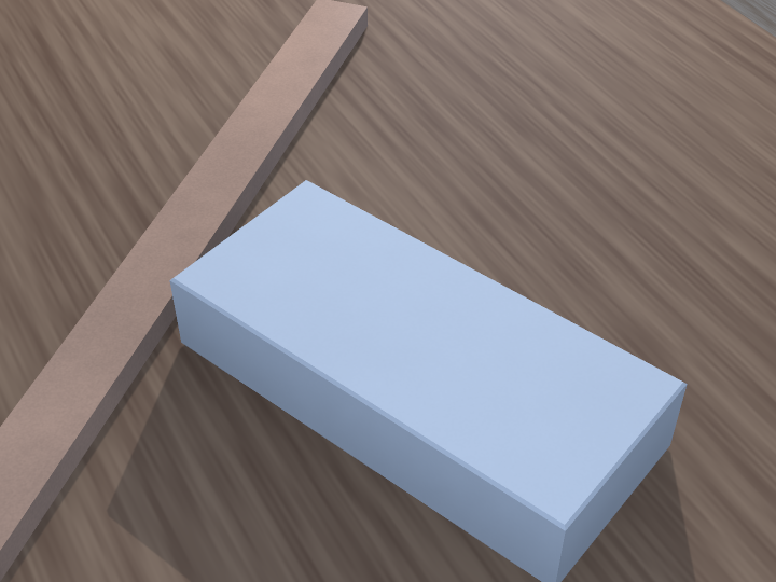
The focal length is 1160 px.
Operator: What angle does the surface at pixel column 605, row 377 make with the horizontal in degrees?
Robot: 0
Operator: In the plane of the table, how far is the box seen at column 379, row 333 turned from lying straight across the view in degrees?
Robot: 39
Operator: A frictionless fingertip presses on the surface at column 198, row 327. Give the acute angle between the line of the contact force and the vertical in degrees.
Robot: 90
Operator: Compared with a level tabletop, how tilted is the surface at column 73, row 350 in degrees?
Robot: 0
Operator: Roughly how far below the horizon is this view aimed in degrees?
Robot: 45
